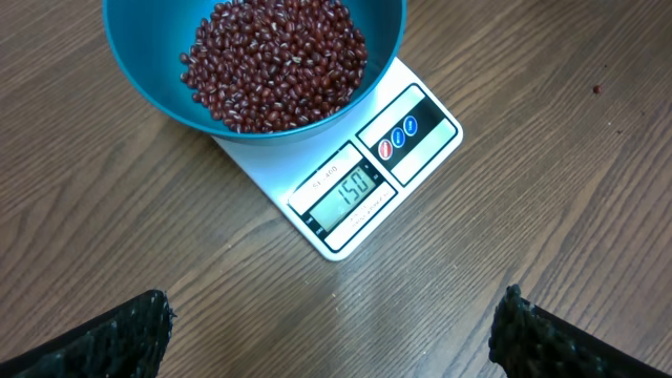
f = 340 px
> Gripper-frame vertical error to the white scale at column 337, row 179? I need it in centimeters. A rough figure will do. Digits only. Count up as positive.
-3
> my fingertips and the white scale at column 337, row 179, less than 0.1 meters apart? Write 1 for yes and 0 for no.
0
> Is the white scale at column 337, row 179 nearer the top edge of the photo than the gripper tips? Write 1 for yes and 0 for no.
1
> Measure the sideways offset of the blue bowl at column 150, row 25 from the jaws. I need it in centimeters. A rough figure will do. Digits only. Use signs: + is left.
+12
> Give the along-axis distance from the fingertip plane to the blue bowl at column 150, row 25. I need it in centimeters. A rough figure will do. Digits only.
17
